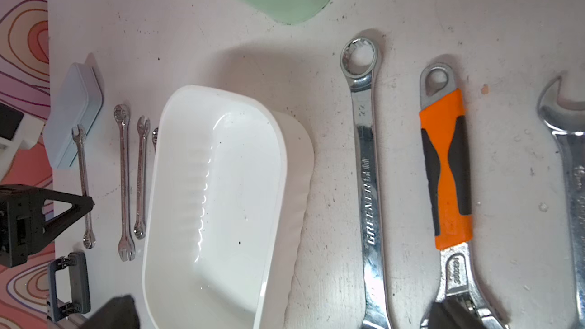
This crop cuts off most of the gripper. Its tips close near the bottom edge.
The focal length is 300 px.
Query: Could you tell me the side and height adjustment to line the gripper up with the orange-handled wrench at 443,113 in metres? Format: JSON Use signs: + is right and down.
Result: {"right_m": 0.105, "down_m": -0.011}
